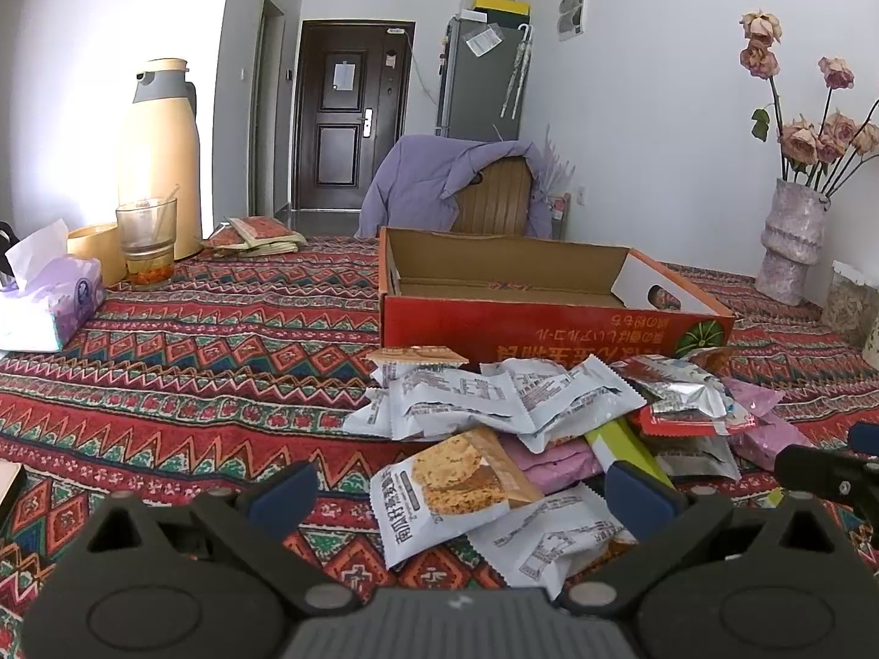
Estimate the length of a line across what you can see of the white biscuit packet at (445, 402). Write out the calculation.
Physical size ≈ 7.9 cm
Opposite edges: (390, 406), (520, 399)
Size in the image = √((520 - 390)² + (406 - 399)²) = 130 px
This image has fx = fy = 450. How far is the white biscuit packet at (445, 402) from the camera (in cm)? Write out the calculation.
Distance from the camera = focal length × physical size / size in the image = 450 × 7.9 / 130 = 27.3 cm
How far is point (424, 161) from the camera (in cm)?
120.8
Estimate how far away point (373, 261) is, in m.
0.614
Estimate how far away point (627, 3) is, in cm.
135.1
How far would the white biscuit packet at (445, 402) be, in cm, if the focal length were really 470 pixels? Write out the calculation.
Distance from the camera = focal length × physical size / size in the image = 470 × 7.9 / 130 = 28.6 cm
